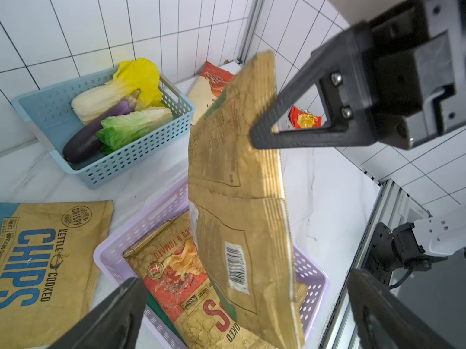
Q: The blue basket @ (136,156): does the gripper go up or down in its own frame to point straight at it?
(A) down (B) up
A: A
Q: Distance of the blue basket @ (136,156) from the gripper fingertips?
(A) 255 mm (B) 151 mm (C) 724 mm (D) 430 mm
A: D
